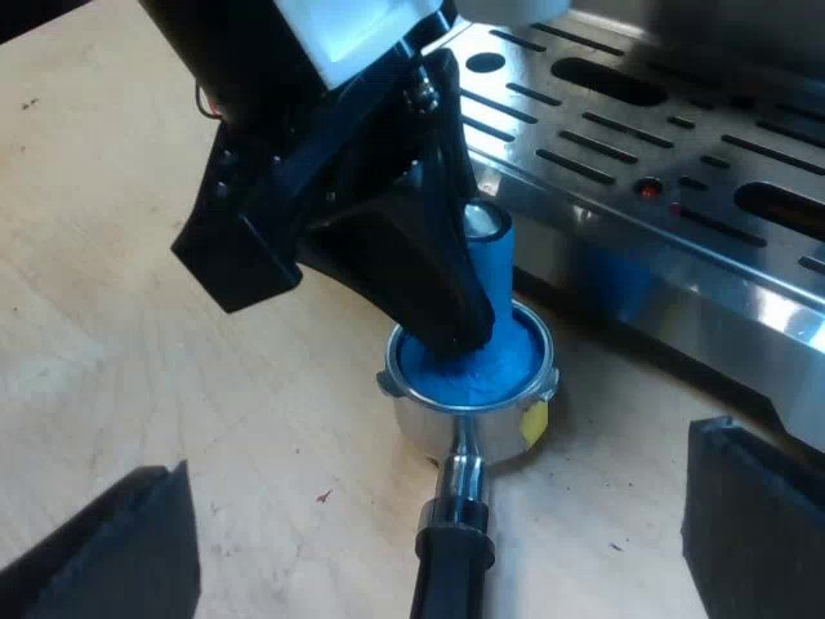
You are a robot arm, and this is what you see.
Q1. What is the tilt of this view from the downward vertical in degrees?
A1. 44

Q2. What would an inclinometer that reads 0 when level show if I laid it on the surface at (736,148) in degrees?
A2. 5

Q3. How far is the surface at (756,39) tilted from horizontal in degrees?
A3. 87

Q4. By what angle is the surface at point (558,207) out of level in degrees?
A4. 18

